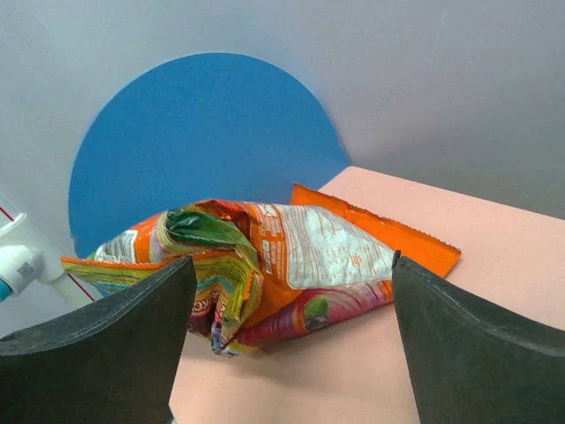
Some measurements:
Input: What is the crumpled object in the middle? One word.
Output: Packet
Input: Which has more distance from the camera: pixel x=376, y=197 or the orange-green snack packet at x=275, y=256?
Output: Pixel x=376, y=197
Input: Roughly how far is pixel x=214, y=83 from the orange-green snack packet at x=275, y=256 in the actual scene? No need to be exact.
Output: About 136mm
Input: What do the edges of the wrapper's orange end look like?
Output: The orange end has a finely jagged, zigzag edge.
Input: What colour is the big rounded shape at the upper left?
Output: The big rounded shape is blue.
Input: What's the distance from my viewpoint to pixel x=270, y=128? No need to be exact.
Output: About 275mm
